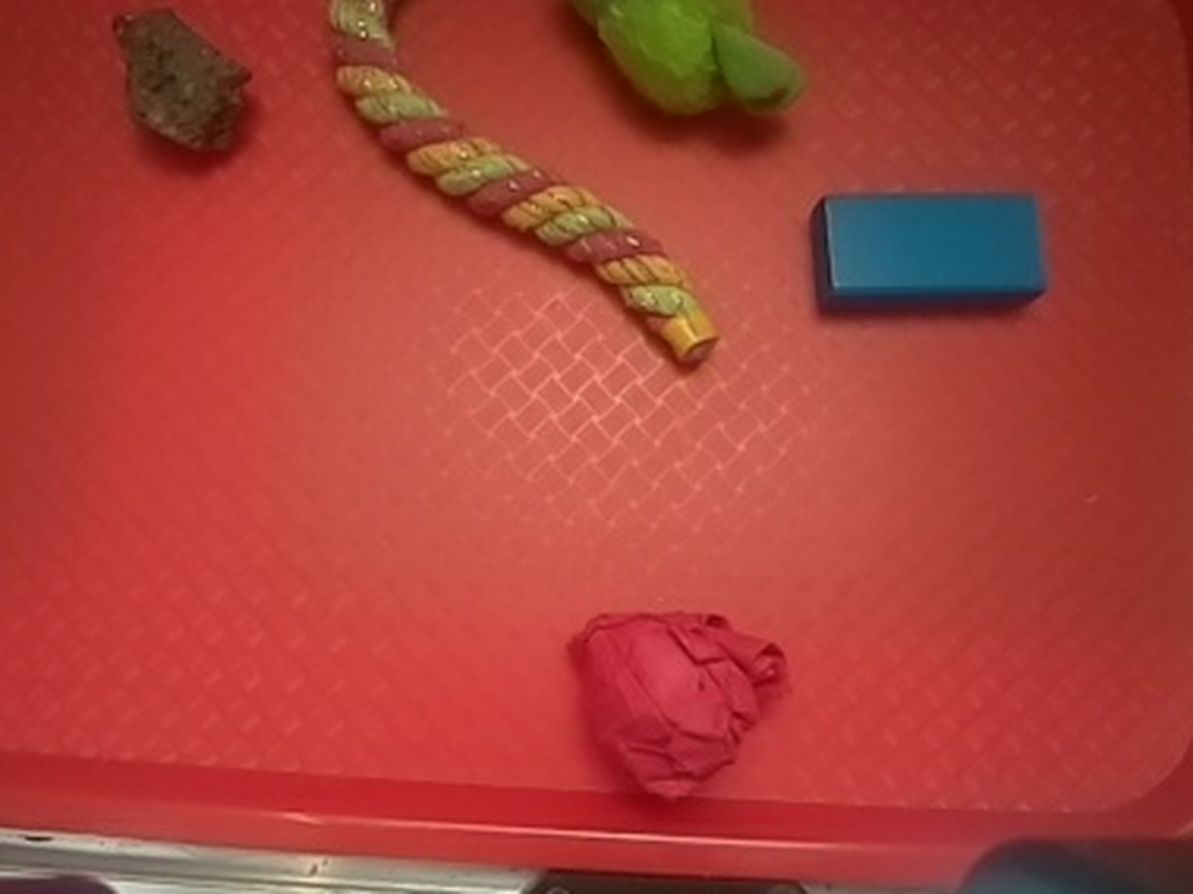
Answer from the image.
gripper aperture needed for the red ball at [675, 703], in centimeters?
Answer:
I'd say 4.6 centimeters.
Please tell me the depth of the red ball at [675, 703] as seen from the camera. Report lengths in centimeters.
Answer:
The camera is 25.4 centimeters from the red ball at [675, 703].
